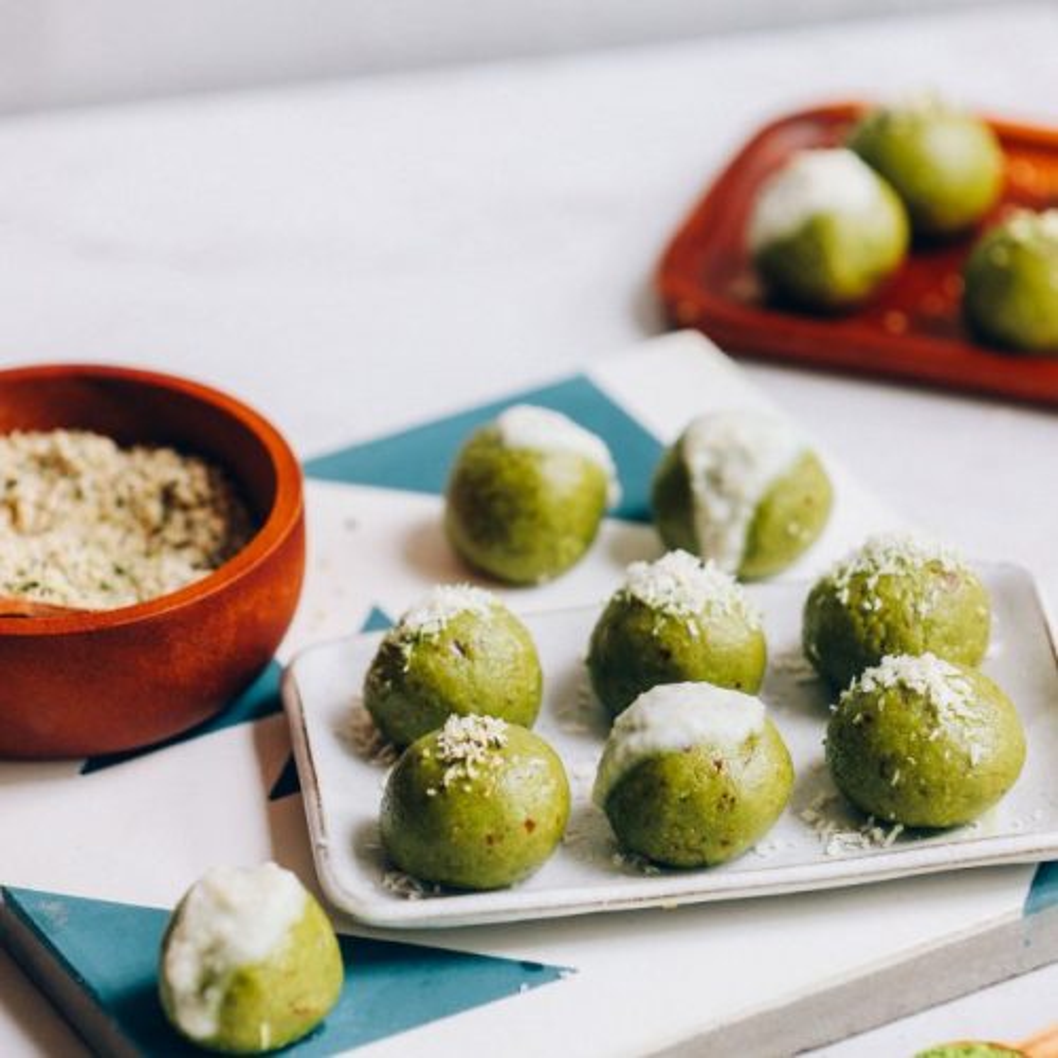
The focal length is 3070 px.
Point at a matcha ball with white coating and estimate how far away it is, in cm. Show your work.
Pixel: (692, 775)
Edge pixels: (599, 807), (783, 743)
Size in pixels = √((783 - 599)² + (807 - 743)²) = 195 px
Physical size ≈ 3.5 cm
Distance = focal length · physical size / size in pixels = 3070 · 3.5 / 195 = 55.1 cm
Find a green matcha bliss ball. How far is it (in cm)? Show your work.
Pixel: (925, 741)
Edge pixels: (828, 735), (1023, 750)
Size in pixels = √((1023 - 828)² + (750 - 735)²) = 196 px
Physical size ≈ 3.5 cm
Distance = focal length · physical size / size in pixels = 3070 · 3.5 / 196 = 54.8 cm
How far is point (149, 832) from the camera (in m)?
0.580
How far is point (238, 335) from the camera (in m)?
0.768
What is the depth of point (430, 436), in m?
0.701
